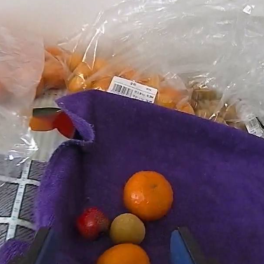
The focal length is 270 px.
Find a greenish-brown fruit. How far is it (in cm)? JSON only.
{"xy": [127, 229], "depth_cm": 18.8}
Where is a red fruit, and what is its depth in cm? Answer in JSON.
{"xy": [91, 222], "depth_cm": 18.7}
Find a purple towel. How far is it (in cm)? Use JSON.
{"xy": [205, 158], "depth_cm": 29.5}
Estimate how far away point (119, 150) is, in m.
0.269
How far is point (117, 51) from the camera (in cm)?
32.1
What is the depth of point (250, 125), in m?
0.328
